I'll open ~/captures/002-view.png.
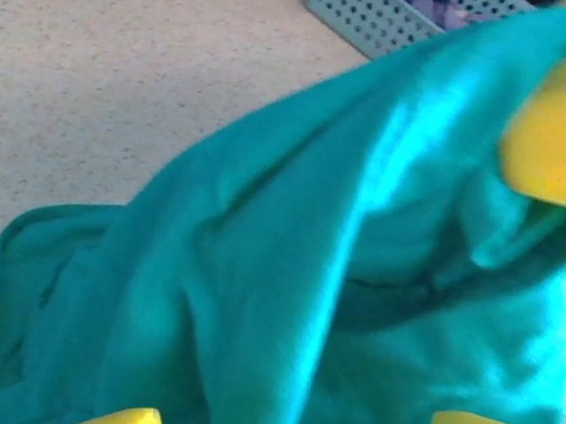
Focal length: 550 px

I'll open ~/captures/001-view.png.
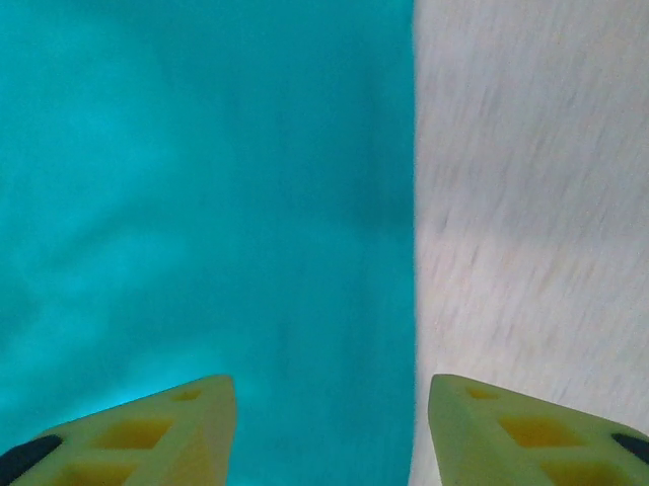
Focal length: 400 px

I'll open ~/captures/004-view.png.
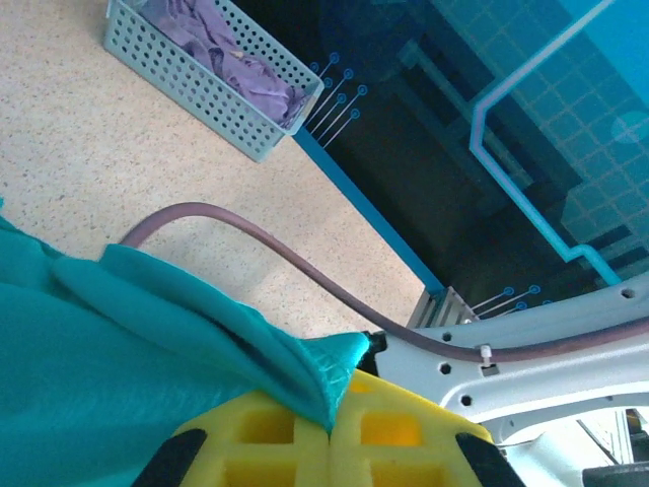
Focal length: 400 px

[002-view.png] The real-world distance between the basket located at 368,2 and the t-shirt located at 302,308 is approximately 58 cm.
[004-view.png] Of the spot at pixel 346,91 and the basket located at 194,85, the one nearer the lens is the basket located at 194,85.
